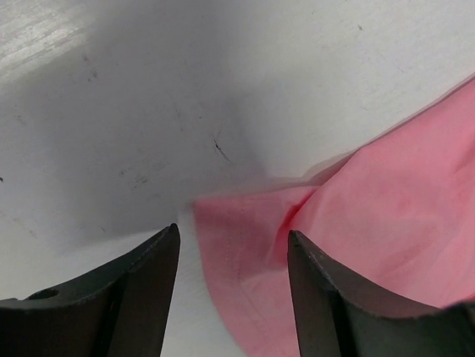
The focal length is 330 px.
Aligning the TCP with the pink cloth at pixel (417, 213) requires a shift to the right.
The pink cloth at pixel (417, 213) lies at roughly 0.210 m from the camera.
